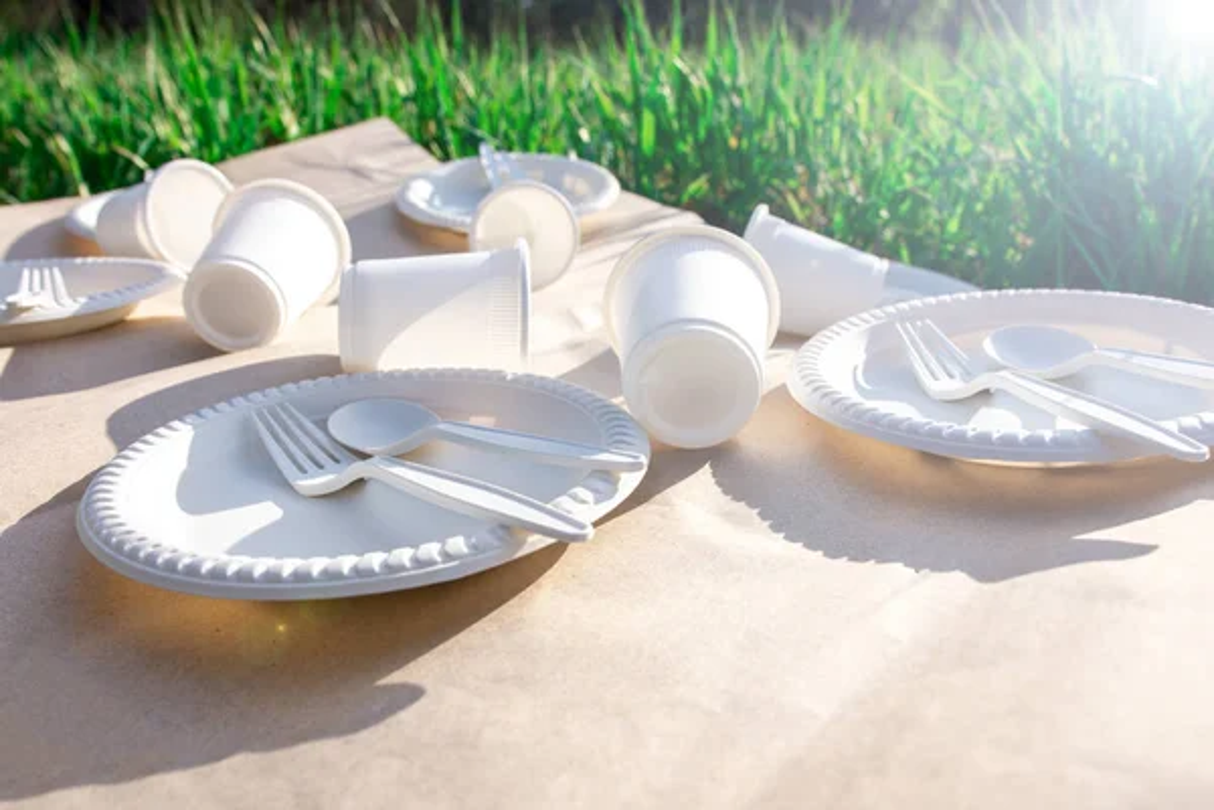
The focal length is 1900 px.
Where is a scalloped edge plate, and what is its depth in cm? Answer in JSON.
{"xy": [336, 572], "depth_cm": 66.8}
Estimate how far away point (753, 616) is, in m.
0.706
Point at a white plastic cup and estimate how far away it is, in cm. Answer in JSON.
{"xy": [692, 333], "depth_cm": 79.4}
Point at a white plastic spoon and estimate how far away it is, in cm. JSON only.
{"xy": [429, 428], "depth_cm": 77.8}
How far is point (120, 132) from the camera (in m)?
1.809
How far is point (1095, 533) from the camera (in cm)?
74.7
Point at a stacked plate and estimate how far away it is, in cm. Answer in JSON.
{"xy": [474, 187], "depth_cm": 143.1}
